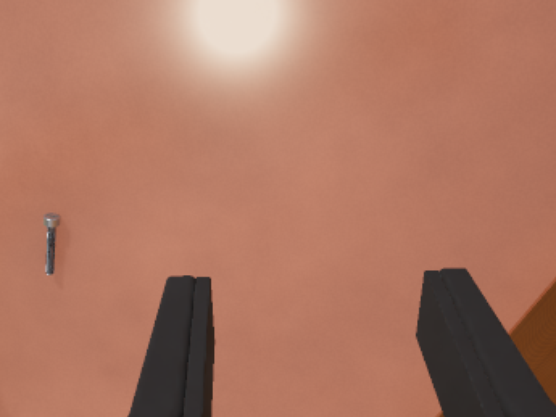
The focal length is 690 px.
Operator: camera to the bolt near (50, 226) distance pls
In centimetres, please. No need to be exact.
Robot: Estimated at 23 cm.
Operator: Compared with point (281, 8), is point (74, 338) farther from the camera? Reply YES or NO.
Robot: YES
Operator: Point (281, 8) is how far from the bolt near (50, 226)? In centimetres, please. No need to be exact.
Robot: Best guess: 11 cm.
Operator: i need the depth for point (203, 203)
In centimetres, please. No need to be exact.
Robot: It's about 23 cm away.
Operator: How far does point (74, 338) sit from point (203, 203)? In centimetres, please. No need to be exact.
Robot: Roughly 8 cm.
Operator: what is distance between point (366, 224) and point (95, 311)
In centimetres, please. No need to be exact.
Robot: Somewhere around 10 cm.
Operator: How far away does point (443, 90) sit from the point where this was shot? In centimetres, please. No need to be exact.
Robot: Approximately 20 cm.
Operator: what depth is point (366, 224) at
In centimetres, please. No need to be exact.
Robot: Estimated at 22 cm.
